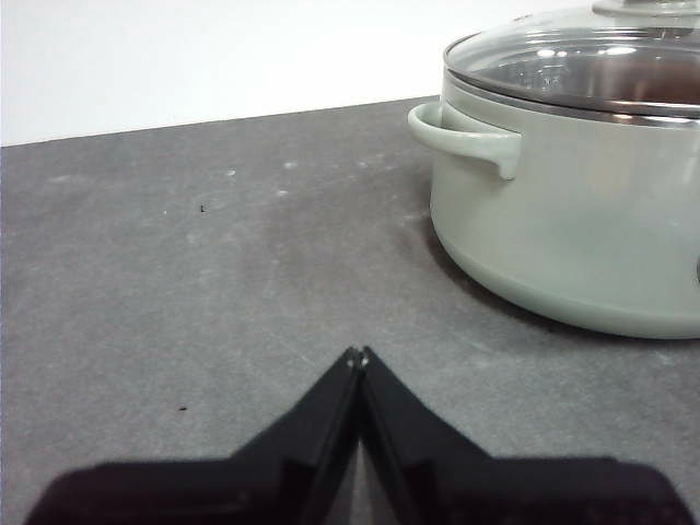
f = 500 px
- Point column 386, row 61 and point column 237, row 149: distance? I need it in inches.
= 11.0
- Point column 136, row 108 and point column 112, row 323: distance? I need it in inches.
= 17.9
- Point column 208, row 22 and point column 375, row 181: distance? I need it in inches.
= 13.6
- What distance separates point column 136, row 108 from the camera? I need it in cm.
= 68.4
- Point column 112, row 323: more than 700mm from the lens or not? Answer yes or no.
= no
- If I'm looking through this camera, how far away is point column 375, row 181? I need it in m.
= 0.504
